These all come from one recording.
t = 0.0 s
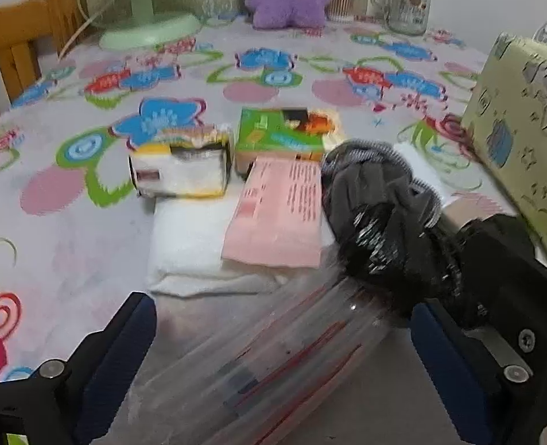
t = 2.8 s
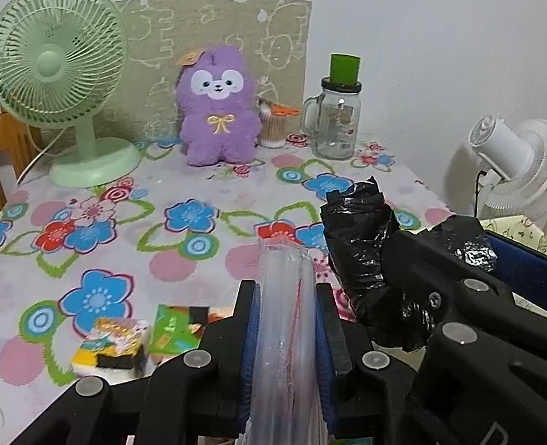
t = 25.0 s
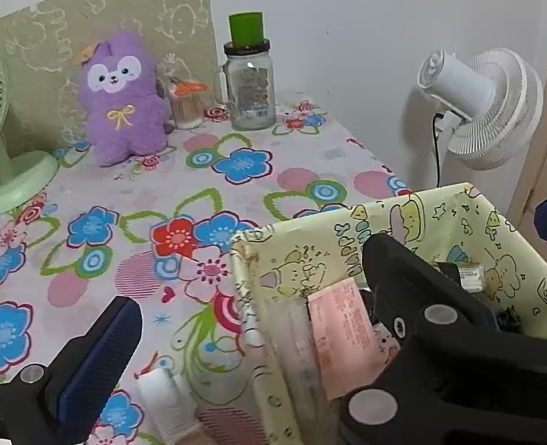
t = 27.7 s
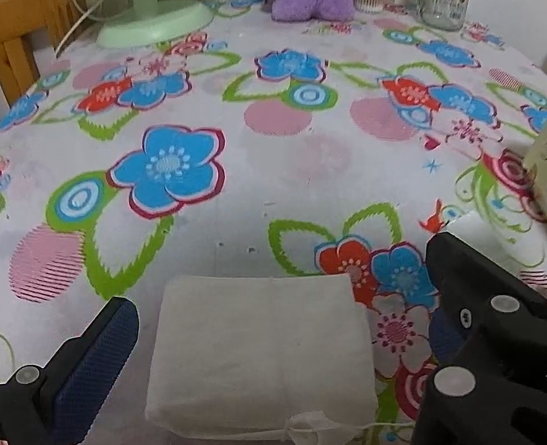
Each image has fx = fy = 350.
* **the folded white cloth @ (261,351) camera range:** 13.0 centimetres
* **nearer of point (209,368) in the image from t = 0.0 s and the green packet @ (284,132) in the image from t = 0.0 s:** point (209,368) in the image from t = 0.0 s
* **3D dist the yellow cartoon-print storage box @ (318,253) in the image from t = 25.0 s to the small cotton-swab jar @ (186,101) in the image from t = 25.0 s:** 42.1 centimetres
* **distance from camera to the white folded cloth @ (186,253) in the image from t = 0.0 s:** 15.4 centimetres
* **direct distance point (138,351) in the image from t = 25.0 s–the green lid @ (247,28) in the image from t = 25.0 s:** 44.9 centimetres
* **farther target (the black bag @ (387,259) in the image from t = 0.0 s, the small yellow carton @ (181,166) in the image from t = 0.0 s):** the small yellow carton
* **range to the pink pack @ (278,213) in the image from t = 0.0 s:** 15.7 centimetres
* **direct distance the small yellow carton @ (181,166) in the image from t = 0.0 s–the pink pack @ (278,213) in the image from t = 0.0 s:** 5.9 centimetres
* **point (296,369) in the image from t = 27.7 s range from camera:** 12.1 centimetres
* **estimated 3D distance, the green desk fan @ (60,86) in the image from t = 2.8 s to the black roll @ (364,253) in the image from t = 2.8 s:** 45.4 centimetres
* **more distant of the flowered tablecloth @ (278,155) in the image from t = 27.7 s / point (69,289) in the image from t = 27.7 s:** the flowered tablecloth @ (278,155) in the image from t = 27.7 s
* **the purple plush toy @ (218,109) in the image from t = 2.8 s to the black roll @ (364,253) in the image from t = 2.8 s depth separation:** 43.9 centimetres
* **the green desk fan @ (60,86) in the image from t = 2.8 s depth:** 38.5 centimetres
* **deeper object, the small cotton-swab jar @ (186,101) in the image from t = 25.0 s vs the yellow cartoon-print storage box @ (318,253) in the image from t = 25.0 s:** the small cotton-swab jar
